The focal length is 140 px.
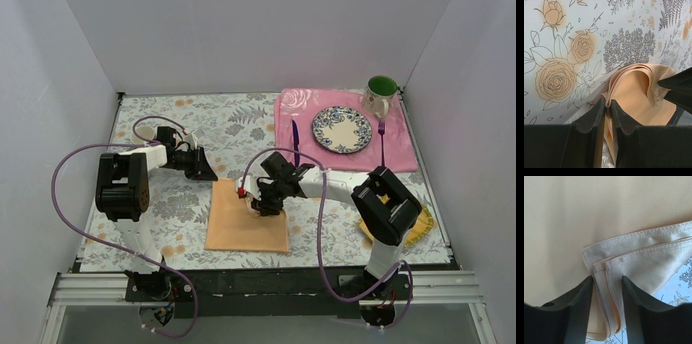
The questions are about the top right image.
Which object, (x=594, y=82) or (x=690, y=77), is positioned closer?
(x=594, y=82)

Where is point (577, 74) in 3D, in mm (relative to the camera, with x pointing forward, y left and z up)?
(138, 31, 10)

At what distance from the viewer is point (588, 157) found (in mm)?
63

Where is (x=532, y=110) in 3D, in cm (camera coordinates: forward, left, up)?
(11.4, 6.3, -2.2)

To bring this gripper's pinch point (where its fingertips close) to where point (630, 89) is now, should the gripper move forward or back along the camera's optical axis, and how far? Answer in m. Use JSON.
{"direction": "forward", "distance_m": 0.063}

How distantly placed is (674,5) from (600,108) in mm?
272

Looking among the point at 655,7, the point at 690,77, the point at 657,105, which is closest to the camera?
the point at 655,7

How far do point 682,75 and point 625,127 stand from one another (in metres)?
0.239

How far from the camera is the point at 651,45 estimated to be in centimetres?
23.7

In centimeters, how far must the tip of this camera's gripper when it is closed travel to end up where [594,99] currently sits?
2.3

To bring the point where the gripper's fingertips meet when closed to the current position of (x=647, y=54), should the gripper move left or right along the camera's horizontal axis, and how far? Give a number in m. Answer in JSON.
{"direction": "right", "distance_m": 0.067}

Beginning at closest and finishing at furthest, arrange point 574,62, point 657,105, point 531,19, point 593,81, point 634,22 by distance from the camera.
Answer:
1. point 531,19
2. point 574,62
3. point 593,81
4. point 634,22
5. point 657,105

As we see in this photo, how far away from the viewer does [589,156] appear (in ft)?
0.204

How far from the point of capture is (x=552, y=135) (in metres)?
0.032

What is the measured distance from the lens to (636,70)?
198 millimetres

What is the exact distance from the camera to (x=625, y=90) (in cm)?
20.2

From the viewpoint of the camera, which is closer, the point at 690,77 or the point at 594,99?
the point at 594,99

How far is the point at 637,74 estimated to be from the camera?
0.708 ft

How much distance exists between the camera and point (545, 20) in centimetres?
10.5

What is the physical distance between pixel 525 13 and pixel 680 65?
0.398m

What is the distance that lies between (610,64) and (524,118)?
106 millimetres

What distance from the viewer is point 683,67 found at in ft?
1.397

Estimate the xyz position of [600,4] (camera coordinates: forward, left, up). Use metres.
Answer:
(0.139, 0.008, 0.080)

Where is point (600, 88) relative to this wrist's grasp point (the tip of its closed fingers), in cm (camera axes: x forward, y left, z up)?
(2.0, 0.9, 1.4)

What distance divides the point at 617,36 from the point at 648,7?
0.083 metres

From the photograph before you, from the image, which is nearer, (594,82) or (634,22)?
(594,82)

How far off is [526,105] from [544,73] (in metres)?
0.029
